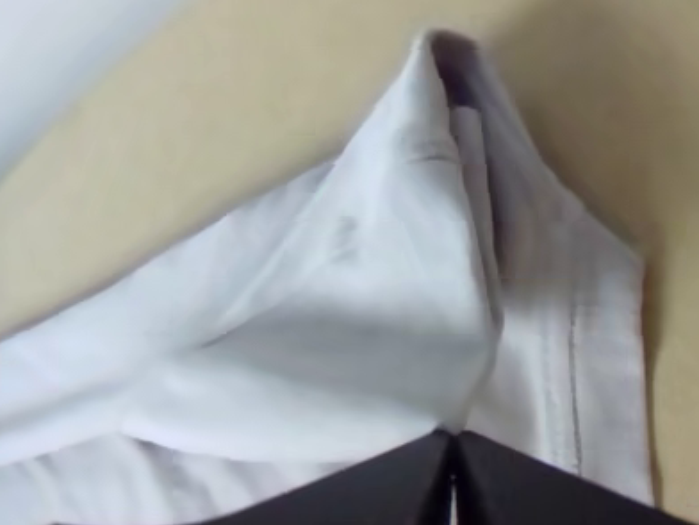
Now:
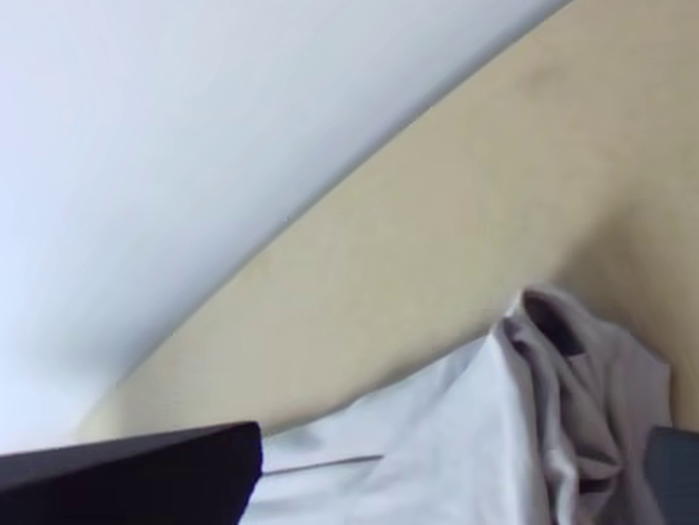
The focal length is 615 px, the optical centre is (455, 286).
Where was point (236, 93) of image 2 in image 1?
out of view
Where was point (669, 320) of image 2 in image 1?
[645, 188]
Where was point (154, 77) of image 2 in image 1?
out of view
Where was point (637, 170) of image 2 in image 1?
out of view
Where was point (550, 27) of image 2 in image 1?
out of view
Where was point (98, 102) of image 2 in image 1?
out of view
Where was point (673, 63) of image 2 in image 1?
out of view
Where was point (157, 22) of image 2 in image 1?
out of view
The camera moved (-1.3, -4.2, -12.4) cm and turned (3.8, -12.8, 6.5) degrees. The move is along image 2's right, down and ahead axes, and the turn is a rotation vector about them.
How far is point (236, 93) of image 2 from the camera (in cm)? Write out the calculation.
Same point in image 1: out of view, so can't triangulate
Depth ~ 40.3 cm
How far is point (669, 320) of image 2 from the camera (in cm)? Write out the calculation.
Same point in image 1: (645, 188)
Lens distortion: too large to triangulate
Depth ~ 28.1 cm
